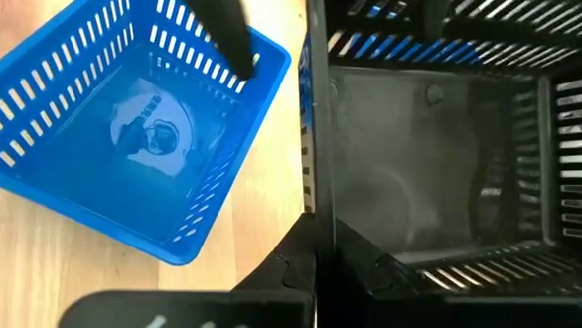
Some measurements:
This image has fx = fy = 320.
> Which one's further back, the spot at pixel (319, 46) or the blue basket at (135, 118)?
That would be the blue basket at (135, 118).
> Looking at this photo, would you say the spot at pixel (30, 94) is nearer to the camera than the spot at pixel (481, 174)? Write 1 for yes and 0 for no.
1
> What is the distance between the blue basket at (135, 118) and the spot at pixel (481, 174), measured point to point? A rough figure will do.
Approximately 22cm.
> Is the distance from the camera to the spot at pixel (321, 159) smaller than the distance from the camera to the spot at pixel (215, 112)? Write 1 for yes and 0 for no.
1
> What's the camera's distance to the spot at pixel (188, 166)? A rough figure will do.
I'd say 21cm.
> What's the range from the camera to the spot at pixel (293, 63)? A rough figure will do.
The camera is 30cm from the spot at pixel (293, 63).
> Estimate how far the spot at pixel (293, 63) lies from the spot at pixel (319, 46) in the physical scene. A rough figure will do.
About 22cm, straight-line.
